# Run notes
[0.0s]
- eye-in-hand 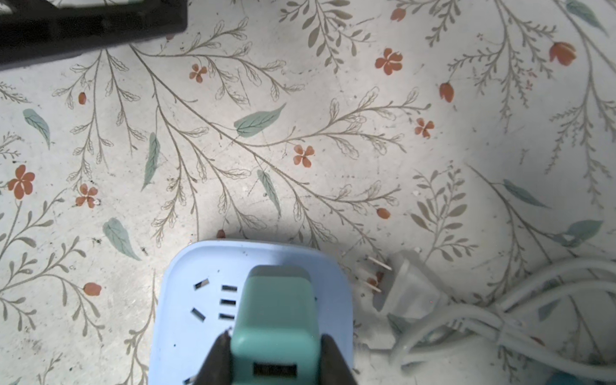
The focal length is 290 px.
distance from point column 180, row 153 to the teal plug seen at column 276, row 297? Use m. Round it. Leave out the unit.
0.12
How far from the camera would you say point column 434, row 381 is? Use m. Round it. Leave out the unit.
0.17
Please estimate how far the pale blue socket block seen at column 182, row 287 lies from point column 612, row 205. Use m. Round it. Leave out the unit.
0.24
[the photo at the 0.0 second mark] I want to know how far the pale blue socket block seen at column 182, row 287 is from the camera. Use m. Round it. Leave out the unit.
0.14
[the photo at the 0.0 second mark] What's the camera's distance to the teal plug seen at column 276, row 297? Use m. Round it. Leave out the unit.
0.10
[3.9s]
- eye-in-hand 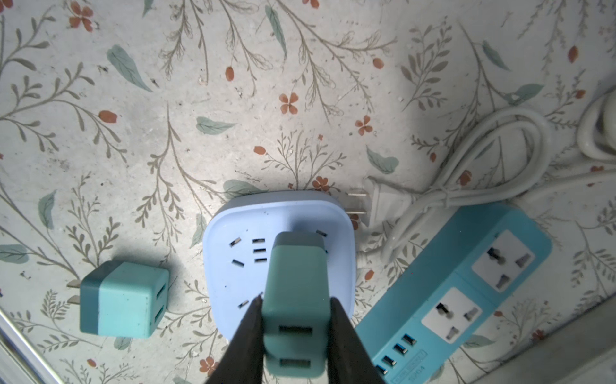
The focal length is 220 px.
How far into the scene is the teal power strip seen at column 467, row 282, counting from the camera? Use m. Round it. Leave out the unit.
0.15
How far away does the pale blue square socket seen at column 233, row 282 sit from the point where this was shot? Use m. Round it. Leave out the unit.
0.14
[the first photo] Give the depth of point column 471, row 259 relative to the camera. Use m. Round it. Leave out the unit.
0.18
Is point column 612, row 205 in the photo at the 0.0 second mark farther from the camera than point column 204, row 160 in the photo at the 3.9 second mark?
yes
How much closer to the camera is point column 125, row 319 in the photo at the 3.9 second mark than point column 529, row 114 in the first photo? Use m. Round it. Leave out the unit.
0.05
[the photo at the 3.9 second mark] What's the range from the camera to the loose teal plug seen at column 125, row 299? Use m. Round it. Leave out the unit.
0.14
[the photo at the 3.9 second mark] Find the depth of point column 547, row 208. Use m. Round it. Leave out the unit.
0.17
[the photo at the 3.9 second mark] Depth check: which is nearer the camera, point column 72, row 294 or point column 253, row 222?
point column 253, row 222
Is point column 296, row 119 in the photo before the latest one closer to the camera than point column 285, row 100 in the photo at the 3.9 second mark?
no
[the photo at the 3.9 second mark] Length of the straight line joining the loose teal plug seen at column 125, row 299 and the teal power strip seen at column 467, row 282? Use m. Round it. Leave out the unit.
0.23
